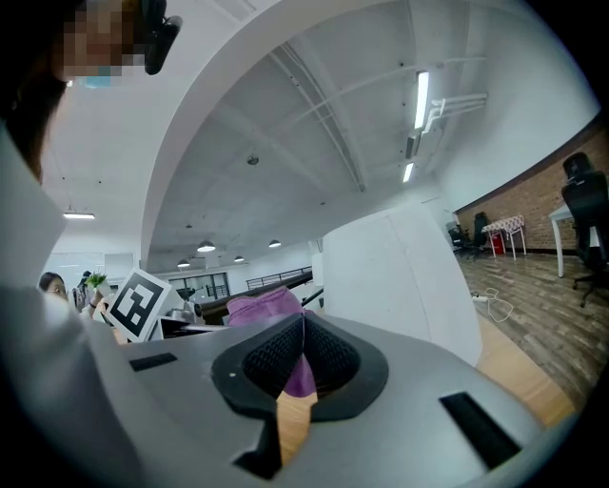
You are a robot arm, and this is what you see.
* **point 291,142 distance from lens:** 9 feet
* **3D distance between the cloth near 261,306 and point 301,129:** 11 feet
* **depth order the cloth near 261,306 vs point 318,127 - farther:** Point 318,127
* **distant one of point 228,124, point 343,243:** Point 228,124
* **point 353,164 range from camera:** 13 feet
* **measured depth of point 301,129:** 8 feet
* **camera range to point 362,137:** 9 feet
